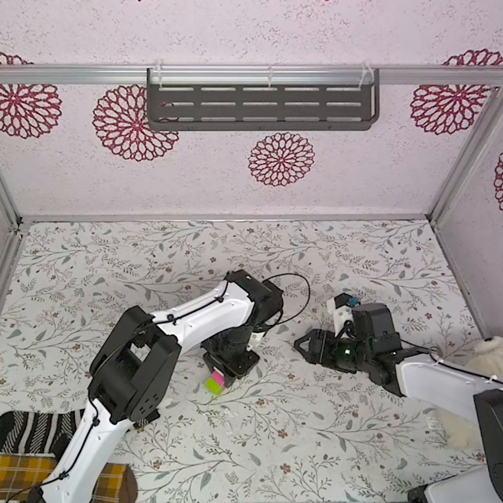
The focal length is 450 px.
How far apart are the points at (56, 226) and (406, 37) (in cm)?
95.2
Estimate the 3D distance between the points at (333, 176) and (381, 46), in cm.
35.1
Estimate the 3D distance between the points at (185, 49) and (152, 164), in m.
0.312
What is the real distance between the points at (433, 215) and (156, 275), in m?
0.797
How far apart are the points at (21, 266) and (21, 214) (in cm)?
19.8
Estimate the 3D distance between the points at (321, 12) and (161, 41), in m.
0.321
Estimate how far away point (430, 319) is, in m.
1.037
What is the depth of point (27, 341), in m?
1.003
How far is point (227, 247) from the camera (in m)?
1.179
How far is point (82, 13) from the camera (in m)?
0.866
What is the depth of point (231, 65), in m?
0.945
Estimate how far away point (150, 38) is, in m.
0.902
